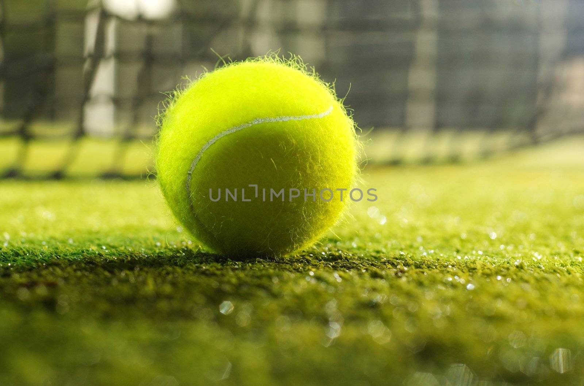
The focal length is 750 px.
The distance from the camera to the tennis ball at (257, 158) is ten inches.
